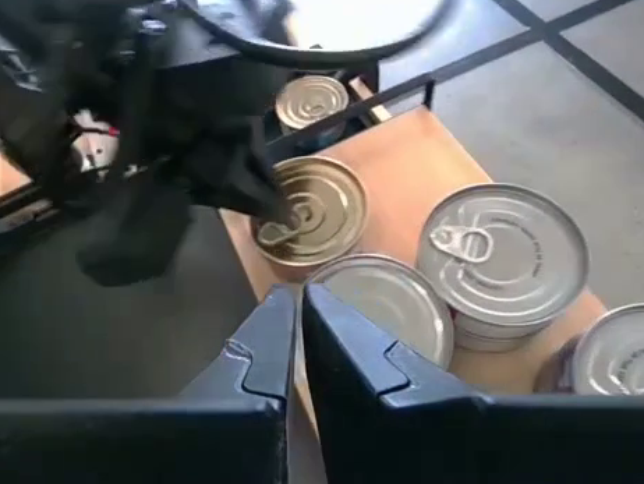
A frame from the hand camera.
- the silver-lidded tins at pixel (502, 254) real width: 8.7 centimeters.
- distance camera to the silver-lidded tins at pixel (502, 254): 25.2 centimeters.
